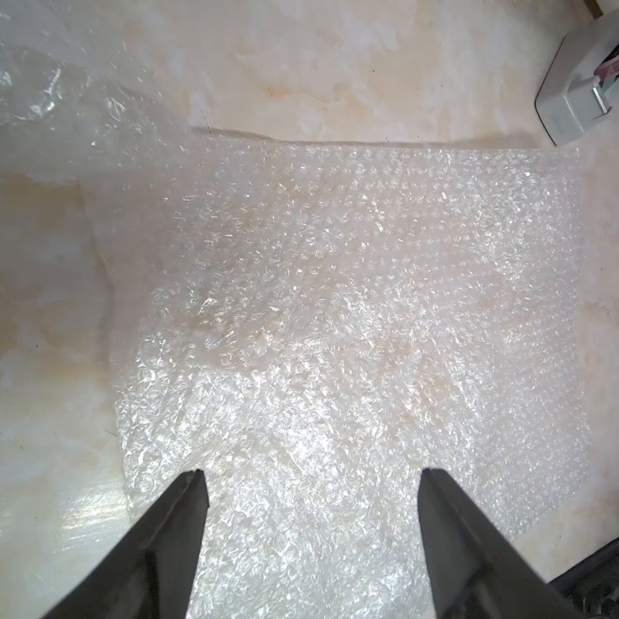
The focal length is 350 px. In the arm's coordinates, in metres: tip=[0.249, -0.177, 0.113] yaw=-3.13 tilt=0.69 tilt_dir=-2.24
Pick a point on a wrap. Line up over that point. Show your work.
Wrap: at (346, 322)
Going straight down, the gripper lands at: (221, 412)
Error right in the image ≈ 0.079 m
Error up in the image ≈ 0.044 m
Image right, in the arm's axes = (cos(yaw), sin(yaw)) = (cos(-3.13), sin(-3.13)) = (-1.000, -0.012)
Image up, in the arm's axes = (-sin(yaw), cos(yaw)) = (0.012, -1.000)
Move = error right × image right + error up × image up = 0.079 × (-1.000, -0.012) + 0.044 × (0.012, -1.000) = (-0.078, -0.045) m
Target = tip + move = (0.249, -0.177) + (-0.078, -0.045) = (0.171, -0.222) m
Length of the move = √((-0.078)² + (-0.045)²) = 0.090 m
Lined up before the move (within 0.02 m)? 0.090 ≥ 0.02, so no
